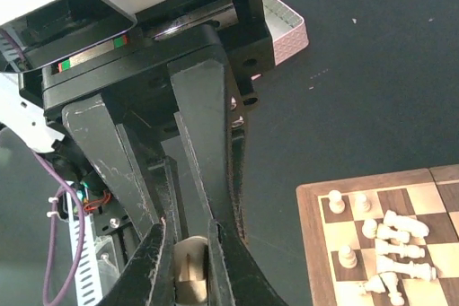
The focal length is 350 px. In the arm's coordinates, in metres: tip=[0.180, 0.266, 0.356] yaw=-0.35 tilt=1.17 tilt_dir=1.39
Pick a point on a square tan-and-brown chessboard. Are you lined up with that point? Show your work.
Square tan-and-brown chessboard: at (434, 196)
Spot straight below the gripper: (194, 242)
Offset right in the picture ≈ 0.151 m
Offset up in the picture ≈ 0.136 m
Picture right, in the arm's axes = (cos(yaw), sin(yaw)) = (cos(-0.35), sin(-0.35)) = (0.939, -0.343)
Picture up, in the arm's axes = (-sin(yaw), cos(yaw)) = (0.343, 0.939)
Move = offset right × picture right + offset up × picture up = 0.151 × (0.939, -0.343) + 0.136 × (0.343, 0.939) = (0.188, 0.076) m
Goal = tip + move = (0.180, 0.266) + (0.188, 0.076) = (0.368, 0.342) m
Length of the move = √(0.188² + 0.076²) = 0.203 m
Lined up (within 0.02 m)? 0.203 ≥ 0.02, so no
